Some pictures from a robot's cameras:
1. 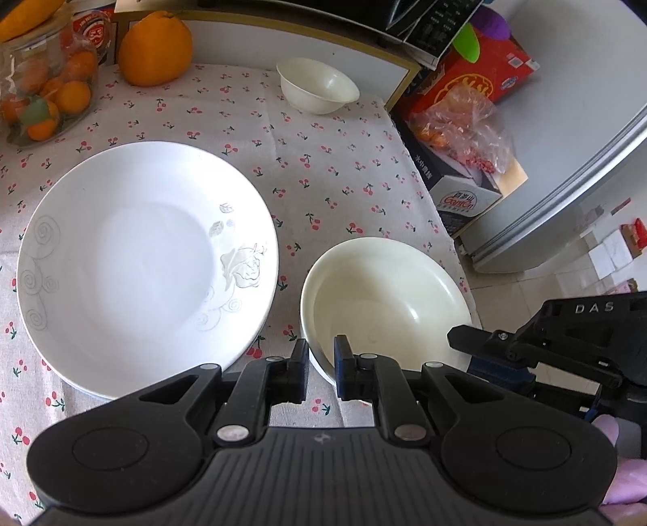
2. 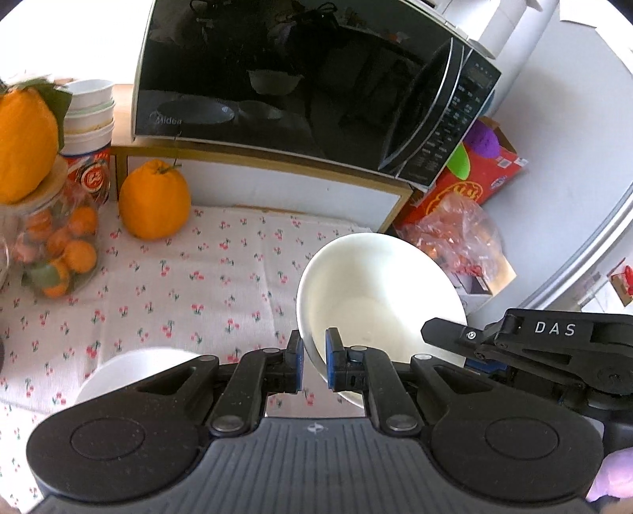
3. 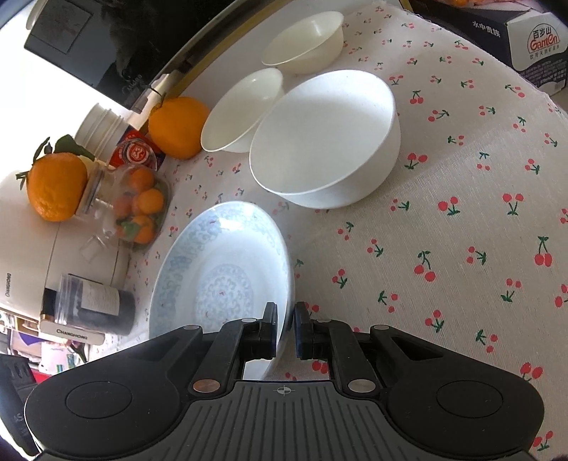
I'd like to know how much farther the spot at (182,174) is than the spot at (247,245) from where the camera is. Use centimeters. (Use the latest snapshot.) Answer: 16.7
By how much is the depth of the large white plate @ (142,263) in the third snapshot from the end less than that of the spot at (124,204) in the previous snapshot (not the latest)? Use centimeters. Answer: 11.5
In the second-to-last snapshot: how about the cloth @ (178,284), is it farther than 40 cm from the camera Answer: nope
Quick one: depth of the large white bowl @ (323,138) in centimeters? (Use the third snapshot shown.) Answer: 21.1
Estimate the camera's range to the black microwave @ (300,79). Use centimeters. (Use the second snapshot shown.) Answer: 28.2
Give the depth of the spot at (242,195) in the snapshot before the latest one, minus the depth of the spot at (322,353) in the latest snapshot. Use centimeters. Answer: 34.4
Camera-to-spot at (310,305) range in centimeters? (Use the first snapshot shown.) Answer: 16.5
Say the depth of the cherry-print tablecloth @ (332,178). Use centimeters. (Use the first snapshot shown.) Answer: 30.5
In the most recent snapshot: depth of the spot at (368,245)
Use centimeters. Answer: 16.4
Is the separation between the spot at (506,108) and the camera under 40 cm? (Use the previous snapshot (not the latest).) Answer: nope
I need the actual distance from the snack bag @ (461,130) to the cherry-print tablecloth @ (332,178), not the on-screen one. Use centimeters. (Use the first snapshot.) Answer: 45.6
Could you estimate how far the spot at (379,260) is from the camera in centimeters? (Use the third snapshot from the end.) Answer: 20.2
